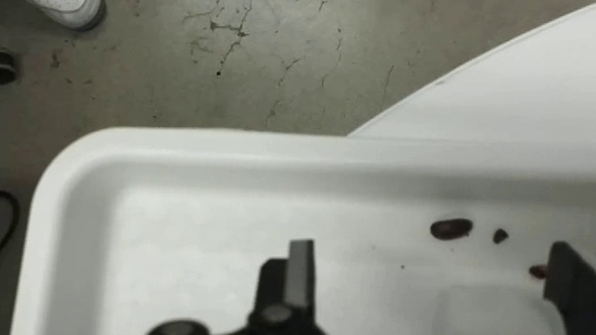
When you look at this photo, can you tell me which of the two, the spot at <315, 107> or the spot at <299, 232>, is positioned farther away from the camera that took it?
=> spot at <315, 107>
Looking at this photo, is the spot at <193, 107> or the spot at <253, 226> farther from where the picture was taken?
=> spot at <193, 107>
I want to know how far the white tray at <175, 256> is from the camera. Use mm.
=> 233
Tell me the distance between the camera and the spot at <408, 126>. Use mm.
=> 241
What depth would a depth sensor at the camera report for the spot at <12, 88>? Use mm.
=> 1155
If I'm looking through this camera, how far away is the spot at <363, 267>? Use mm.
=> 223
Roughly how far is the white tray at <175, 256> from the spot at <193, 107> in the actual scene? Use mm.
=> 892
